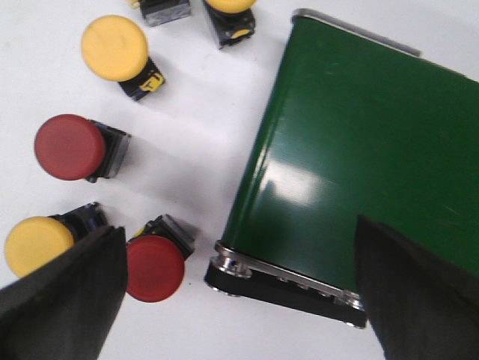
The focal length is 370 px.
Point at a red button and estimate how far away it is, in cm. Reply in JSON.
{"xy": [70, 146], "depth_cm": 21.1}
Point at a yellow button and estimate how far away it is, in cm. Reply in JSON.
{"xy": [114, 41], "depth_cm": 21.4}
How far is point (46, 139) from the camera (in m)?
0.211
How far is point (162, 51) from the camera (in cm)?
28.9
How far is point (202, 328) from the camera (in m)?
0.292
